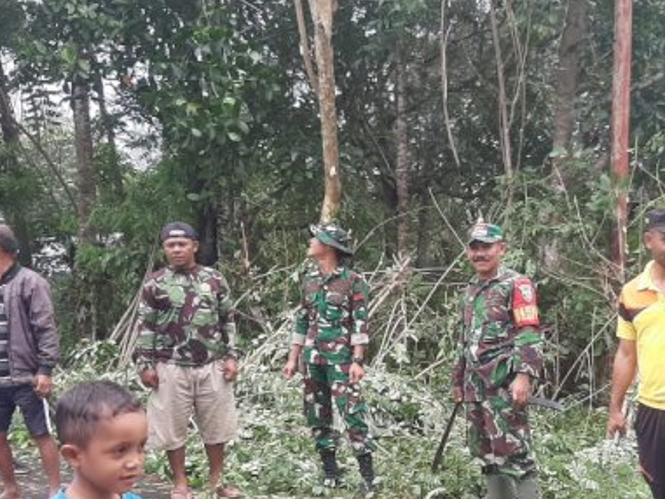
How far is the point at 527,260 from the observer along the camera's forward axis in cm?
816

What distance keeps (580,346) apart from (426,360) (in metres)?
1.43

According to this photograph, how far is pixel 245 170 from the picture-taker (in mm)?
10243

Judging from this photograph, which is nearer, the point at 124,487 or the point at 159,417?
the point at 124,487

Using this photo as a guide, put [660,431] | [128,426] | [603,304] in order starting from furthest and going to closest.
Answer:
[603,304] > [660,431] > [128,426]

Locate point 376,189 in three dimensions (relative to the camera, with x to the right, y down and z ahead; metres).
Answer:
(0.53, -0.70, 10.98)

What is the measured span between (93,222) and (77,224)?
1.96ft

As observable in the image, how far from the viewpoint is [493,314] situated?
511cm

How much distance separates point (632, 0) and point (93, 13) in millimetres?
5285

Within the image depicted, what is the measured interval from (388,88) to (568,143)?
106 inches

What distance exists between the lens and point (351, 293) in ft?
20.0

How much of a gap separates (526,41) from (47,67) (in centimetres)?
494

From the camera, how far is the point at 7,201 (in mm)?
12281

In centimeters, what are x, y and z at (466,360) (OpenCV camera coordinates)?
(78, 65, 529)

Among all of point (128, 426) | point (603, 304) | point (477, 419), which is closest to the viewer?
point (128, 426)

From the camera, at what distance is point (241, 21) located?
10590mm

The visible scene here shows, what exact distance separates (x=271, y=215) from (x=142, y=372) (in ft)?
16.0

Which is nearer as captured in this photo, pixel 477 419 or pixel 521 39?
pixel 477 419

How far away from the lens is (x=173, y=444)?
19.4 ft

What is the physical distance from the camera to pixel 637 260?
25.1 ft

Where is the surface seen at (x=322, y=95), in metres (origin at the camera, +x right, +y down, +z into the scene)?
(-0.08, -1.33, 8.21)

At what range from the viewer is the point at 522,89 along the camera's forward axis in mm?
9875

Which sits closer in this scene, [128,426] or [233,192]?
[128,426]
